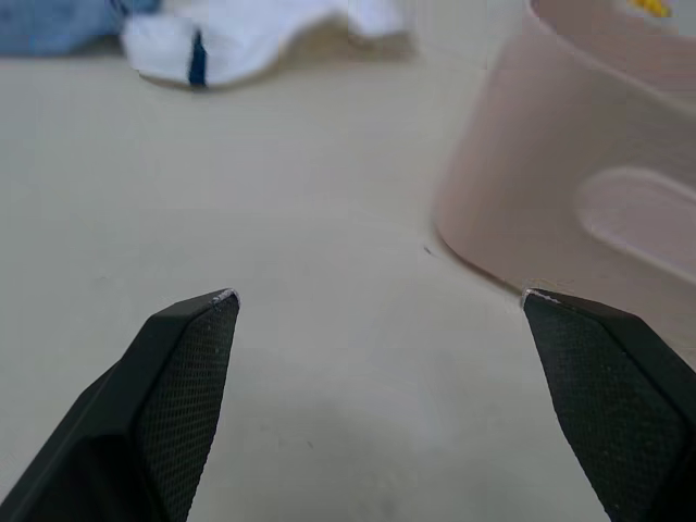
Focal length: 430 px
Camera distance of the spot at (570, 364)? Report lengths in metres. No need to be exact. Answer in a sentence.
The camera is separated from the spot at (570, 364) by 0.08 m.
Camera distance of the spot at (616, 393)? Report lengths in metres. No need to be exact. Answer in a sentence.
The camera is separated from the spot at (616, 393) by 0.07 m.
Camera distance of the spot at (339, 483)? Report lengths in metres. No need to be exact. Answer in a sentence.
The camera is separated from the spot at (339, 483) by 0.12 m.
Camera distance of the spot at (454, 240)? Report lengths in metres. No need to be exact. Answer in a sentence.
The camera is separated from the spot at (454, 240) by 0.18 m.
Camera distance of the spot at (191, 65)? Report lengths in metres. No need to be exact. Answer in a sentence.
The camera is separated from the spot at (191, 65) by 0.21 m.
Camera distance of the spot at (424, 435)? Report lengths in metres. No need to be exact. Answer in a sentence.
The camera is separated from the spot at (424, 435) by 0.13 m.
